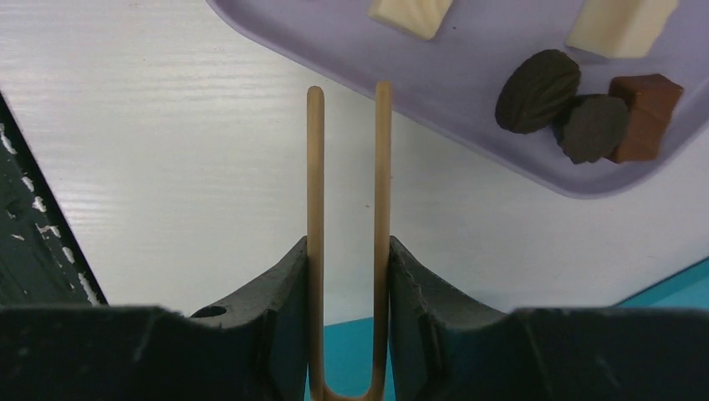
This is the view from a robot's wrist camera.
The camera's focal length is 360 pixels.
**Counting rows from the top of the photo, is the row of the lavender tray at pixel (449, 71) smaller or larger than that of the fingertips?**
The row number is smaller for the lavender tray at pixel (449, 71).

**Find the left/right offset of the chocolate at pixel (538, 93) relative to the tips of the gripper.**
8 centimeters right, more or less.

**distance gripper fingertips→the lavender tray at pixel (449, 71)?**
Around 8 centimeters to the lavender tray at pixel (449, 71).

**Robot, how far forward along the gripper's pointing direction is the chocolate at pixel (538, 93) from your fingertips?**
4 centimeters ahead.

